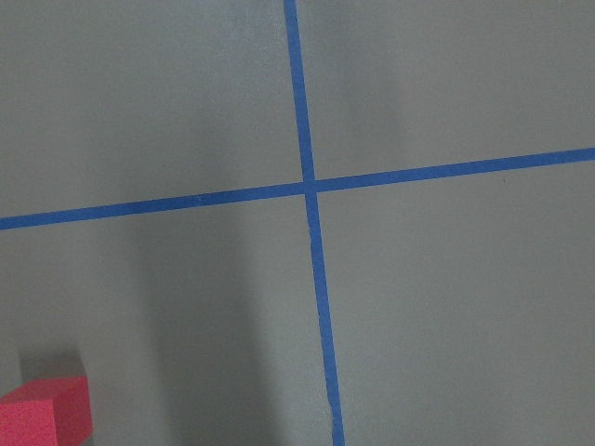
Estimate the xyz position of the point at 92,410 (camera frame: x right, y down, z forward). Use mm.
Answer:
(-177, 163, 368)

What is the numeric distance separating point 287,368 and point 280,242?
4.24 inches

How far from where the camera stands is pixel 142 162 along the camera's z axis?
1.190ft

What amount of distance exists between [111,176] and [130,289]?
9.8 cm

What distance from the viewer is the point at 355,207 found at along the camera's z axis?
362 mm

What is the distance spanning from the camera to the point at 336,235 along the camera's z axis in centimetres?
36.3

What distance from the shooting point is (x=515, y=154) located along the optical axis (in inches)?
14.18

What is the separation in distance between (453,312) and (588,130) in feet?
0.626

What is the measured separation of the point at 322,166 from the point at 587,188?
22.4cm

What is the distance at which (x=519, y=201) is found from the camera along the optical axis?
361mm

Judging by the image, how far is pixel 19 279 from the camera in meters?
0.366

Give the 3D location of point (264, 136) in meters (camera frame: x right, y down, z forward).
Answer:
(-0.028, -0.072, 0.361)

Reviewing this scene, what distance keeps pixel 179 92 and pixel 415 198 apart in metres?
0.217

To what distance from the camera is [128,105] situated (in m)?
0.361

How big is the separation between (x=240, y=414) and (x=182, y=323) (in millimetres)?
93

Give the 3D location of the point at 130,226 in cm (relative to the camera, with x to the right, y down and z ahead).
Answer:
(-14.2, 0.4, 36.4)

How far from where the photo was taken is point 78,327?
1.202 feet

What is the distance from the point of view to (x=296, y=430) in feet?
1.206
